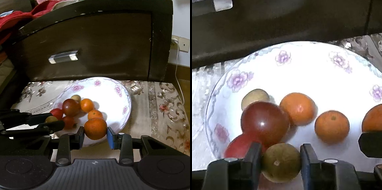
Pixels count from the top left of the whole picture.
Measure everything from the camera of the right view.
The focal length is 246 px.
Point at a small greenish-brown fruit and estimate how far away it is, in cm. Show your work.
Position in the image: (281, 162)
Edges: (280, 183), (282, 143)
Apparent size = √((282 − 280)² + (183 − 143)²) = 40 px
Actual size ≈ 2.3 cm
Distance from the camera = focal length × actual size / apparent size = 246 × 2.3 / 40 = 14.1 cm
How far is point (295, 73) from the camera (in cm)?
27.2
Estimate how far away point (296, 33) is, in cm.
30.0
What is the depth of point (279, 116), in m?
0.196
